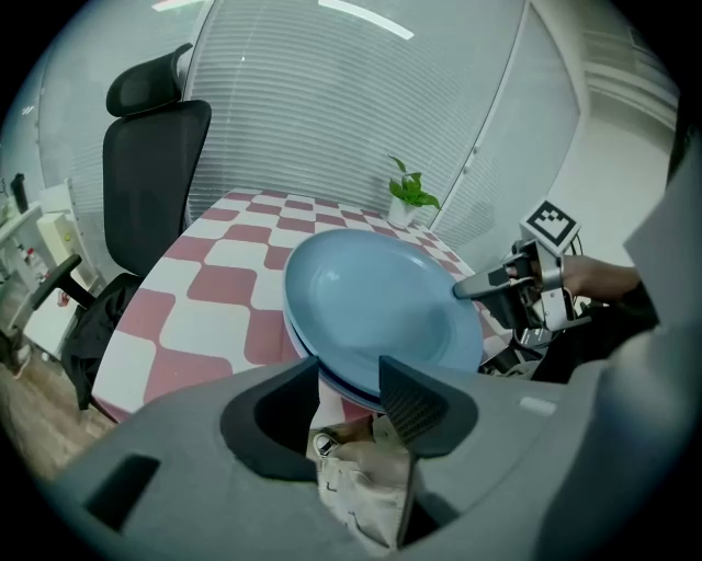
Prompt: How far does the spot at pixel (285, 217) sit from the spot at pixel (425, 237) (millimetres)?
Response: Approx. 507 millimetres

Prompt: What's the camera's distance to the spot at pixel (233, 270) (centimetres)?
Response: Approx. 21 centimetres

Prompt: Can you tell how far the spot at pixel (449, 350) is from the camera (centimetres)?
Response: Approx. 17 centimetres

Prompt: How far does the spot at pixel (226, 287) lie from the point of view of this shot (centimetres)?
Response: Approx. 18 centimetres

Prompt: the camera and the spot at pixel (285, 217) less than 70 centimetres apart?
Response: Yes

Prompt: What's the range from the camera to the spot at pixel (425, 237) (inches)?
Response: Approx. 24 inches

